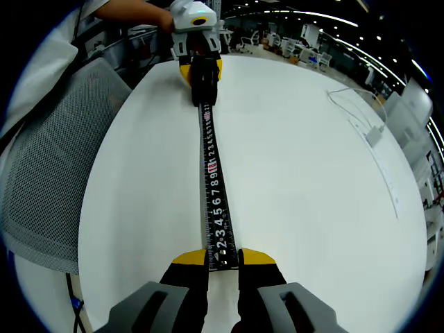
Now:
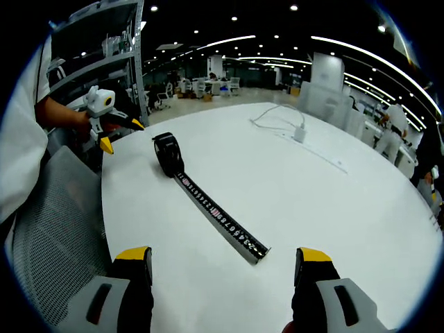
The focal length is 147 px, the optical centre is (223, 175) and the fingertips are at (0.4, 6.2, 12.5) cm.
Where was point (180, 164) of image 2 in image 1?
[212, 93]
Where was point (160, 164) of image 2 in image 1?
[191, 87]
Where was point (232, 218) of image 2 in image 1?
[224, 186]
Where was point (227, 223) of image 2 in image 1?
[216, 189]
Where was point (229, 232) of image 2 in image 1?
[208, 204]
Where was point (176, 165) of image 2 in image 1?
[207, 92]
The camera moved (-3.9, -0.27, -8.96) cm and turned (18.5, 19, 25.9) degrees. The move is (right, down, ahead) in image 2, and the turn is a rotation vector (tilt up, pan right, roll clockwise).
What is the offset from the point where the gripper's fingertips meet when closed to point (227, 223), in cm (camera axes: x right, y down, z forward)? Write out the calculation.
Match in image 1: (216, 189)
Lens distortion: small
Without the rotation = (216, 189) rotated by (-18.5, -19, -25.9) degrees = (183, 256)
Disparity in x = 183 - 227 = -44 px
Pixels from centre = 183 - 223 = -40 px
Depth = (focal length · move right - pixels from centre · move ahead) / disparity = (147 · (-3.9) - (-40) · (-8.96)) / (-44) = (-573.3 - 358.4) / (-44) = -931.7 / (-44) = 21.2 cm
Right of the camera = (x - centre x) · depth / focal length = (227 - 223) · 21.2 / 147 = 0.6 cm
Down from the camera = (y - centre y) · depth / focal length = (223 - 175) · 21.2 / 147 = 6.9 cm
Offset = (right, down, depth) - fingertips = (0.6, 6.9, 21.2) - (0.4, 6.2, 12.5) = (0.2, 0.7, 8.7) cm
Between the fingers? no
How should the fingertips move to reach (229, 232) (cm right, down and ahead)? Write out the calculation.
Match in image 1: (208, 204)
Lens distortion: small
Without the rotation = (208, 204) rotated by (-18.5, -19, -25.9) degrees = (181, 280)
Disparity in x = 181 - 229 = -48 px
Pixels from centre = 181 - 223 = -42 px
Depth = (focal length · move right - pixels from centre · move ahead) / disparity = (147 · (-3.9) - (-42) · (-8.96)) / (-48) = (-573.3 - 376.32) / (-48) = -949.62 / (-48) = 19.8 cm
Right of the camera ≈ 0.8 cm
Down from the camera ≈ 8.0 cm
Offset = (right, down, depth) - fingertips = (0.8, 8.0, 19.8) - (0.4, 6.2, 12.5) = (0.4, 1.8, 7.3) cm
Between the fingers? no
